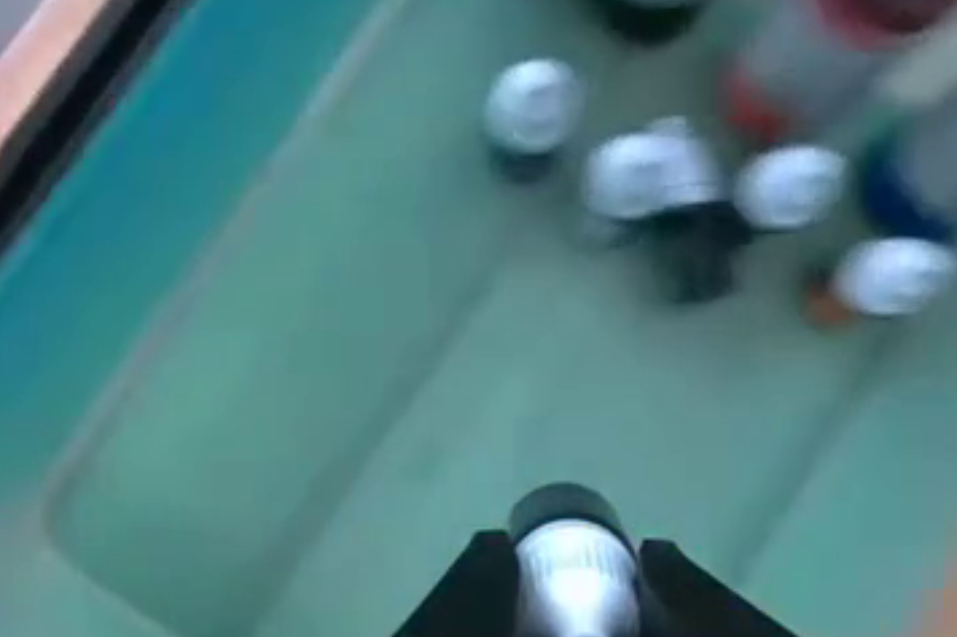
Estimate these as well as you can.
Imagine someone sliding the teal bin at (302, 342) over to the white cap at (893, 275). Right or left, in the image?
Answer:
right
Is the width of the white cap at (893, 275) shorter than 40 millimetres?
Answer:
Yes.
